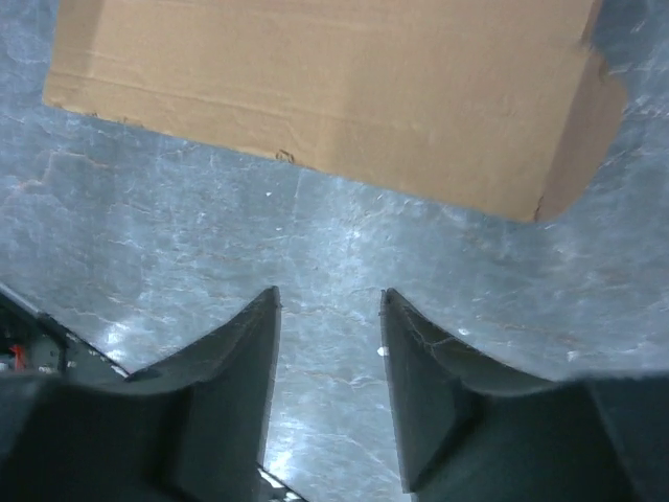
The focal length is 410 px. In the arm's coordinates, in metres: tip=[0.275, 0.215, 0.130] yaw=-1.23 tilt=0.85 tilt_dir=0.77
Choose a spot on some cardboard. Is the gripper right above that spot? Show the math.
Cardboard: at (484, 105)
Spot straight below the gripper: (412, 255)
Gap right in the picture ≈ 0.048 m
Gap up in the picture ≈ 0.069 m
Picture right, in the arm's axes = (cos(yaw), sin(yaw)) = (cos(-1.23), sin(-1.23)) = (0.334, -0.942)
Picture up, in the arm's axes = (-sin(yaw), cos(yaw)) = (0.942, 0.334)
Move = gap right × picture right + gap up × picture up = 0.048 × (0.334, -0.942) + 0.069 × (0.942, 0.334) = (0.081, -0.022) m
Target = tip + move = (0.275, 0.215) + (0.081, -0.022) = (0.356, 0.193) m
Length of the move = √(0.081² + (-0.022)²) = 0.084 m
Lined up (within 0.02 m)? 0.084 ≥ 0.02, so no
